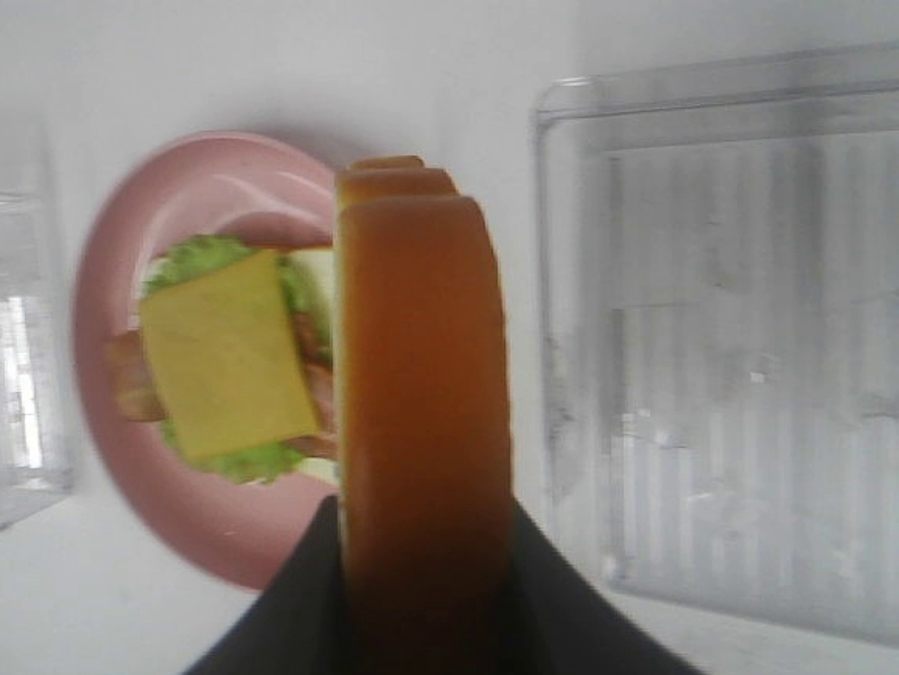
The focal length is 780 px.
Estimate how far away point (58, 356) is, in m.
0.446
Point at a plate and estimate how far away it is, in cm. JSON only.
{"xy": [243, 185], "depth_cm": 36.1}
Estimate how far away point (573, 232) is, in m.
0.304
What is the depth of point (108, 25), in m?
0.397
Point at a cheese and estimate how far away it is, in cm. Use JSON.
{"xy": [216, 330], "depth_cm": 34.4}
